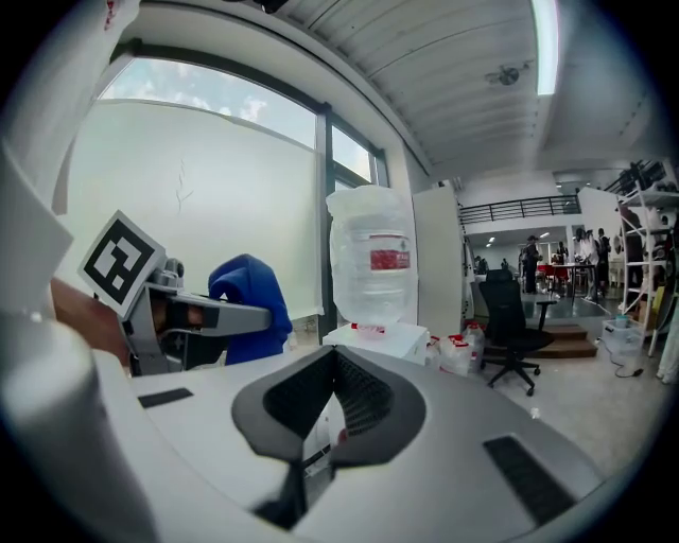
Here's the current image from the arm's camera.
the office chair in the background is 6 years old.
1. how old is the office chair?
6 years old
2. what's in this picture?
a fisheye view from a gripper shows a big clear plastic water bottle on a white stand by a window, with a second gripper device on the left and an office chair and people in the background.
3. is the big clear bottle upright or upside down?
it's upside down, with its neck pointing into the white stand.
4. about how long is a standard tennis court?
a standard tennis court is about 23.8 metres long.
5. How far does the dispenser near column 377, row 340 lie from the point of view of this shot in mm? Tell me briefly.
The dispenser near column 377, row 340 lies at roughly 465mm from the camera.
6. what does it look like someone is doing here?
someone seems to be using hand-held grippers near a water dispenser, though the exact task isn't clear.
